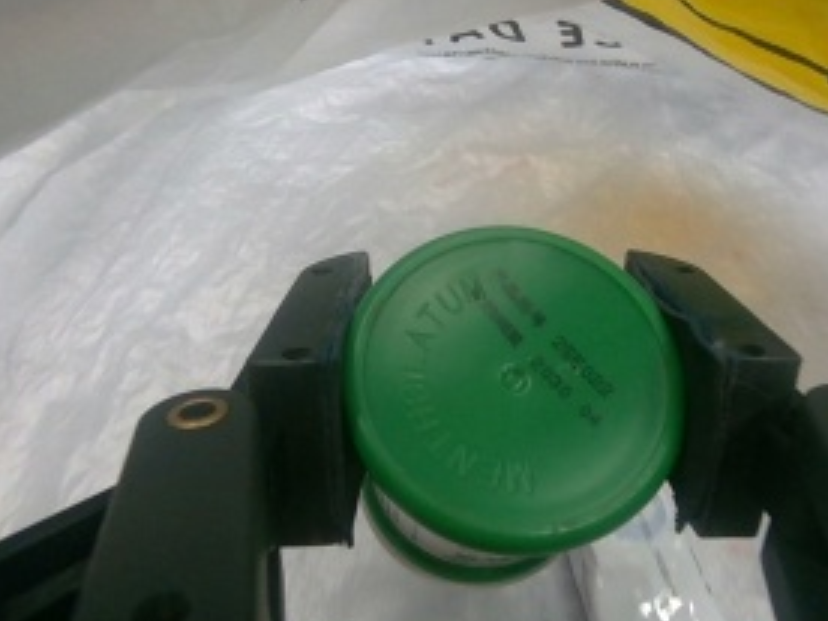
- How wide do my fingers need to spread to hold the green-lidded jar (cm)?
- About 5 cm across.
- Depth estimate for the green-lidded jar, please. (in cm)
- Around 9 cm.
